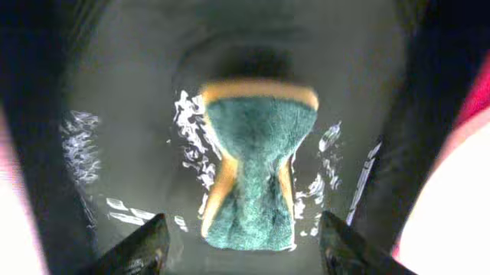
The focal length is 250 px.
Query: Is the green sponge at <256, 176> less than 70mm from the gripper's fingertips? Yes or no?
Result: yes
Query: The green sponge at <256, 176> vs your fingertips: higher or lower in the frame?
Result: higher
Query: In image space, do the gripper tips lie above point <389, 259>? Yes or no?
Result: yes
